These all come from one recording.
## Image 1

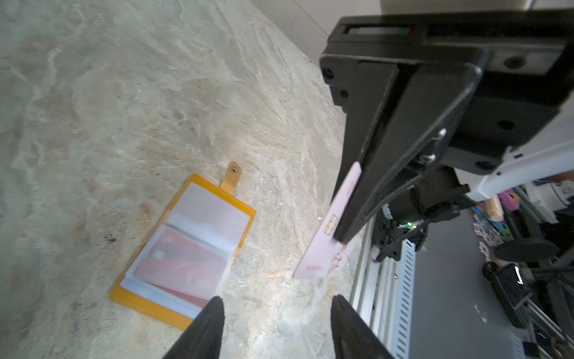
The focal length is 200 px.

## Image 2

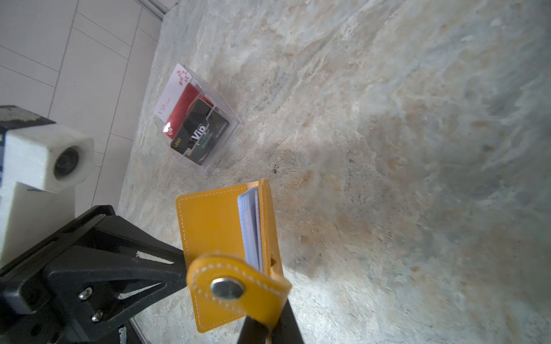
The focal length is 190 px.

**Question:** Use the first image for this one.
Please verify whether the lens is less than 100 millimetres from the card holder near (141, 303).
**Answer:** Nope.

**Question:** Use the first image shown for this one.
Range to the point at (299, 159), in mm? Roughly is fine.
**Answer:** 398

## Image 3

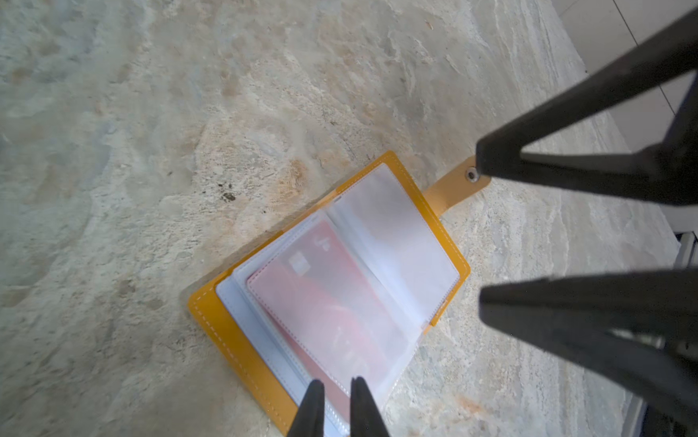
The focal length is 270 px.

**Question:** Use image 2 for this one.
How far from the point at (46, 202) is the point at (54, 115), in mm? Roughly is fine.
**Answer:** 559

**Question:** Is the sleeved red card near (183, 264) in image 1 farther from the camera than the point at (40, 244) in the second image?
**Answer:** Yep.

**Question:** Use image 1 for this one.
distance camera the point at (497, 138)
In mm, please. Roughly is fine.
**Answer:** 101

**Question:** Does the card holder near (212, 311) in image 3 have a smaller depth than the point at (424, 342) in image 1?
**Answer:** Yep.

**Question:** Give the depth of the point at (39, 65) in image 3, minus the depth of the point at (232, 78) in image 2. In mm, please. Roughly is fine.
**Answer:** -202

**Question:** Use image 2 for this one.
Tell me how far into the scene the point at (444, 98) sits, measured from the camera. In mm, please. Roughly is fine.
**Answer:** 153

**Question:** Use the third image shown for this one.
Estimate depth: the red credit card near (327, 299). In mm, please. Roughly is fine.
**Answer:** 142

